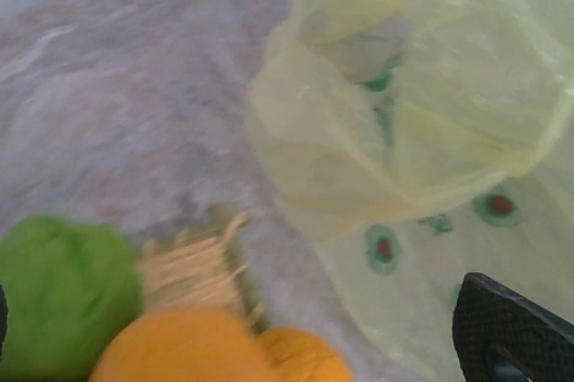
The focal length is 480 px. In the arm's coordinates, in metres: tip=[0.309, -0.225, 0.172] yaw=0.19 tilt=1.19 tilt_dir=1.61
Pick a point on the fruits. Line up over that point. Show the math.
Fruits: pixel (189, 371)
Where the gripper would land: (152, 376)
Error right in the picture ≈ 0.010 m
Error up in the picture ≈ 0.001 m
Picture right, in the arm's axes = (cos(yaw), sin(yaw)) = (cos(0.19), sin(0.19)) = (0.982, 0.189)
Picture up, in the arm's axes = (-sin(yaw), cos(yaw)) = (-0.189, 0.982)
Move = error right × picture right + error up × picture up = 0.010 × (0.982, 0.189) + 0.001 × (-0.189, 0.982) = (0.010, 0.003) m
New position = tip + move = (0.309, -0.225) + (0.010, 0.003) = (0.319, -0.222) m
Distance to move = √(0.010² + 0.003²) = 0.010 m
Lined up before the move (within 0.02 m)? 0.010 < 0.02, so yes
